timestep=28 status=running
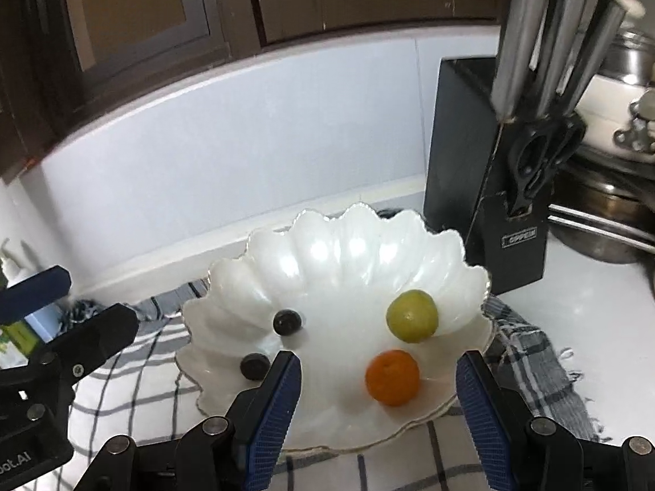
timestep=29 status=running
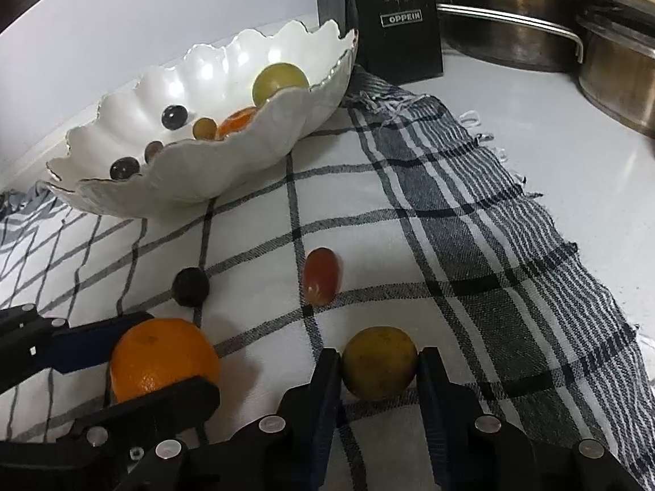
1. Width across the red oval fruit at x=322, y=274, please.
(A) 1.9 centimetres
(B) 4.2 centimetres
(A) 1.9 centimetres
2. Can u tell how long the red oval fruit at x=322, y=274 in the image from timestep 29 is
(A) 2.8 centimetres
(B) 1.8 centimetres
(A) 2.8 centimetres
